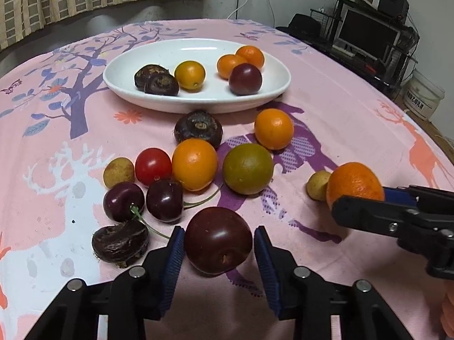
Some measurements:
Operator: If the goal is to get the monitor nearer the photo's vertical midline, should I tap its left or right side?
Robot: right
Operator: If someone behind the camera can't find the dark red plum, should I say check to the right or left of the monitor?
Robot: left
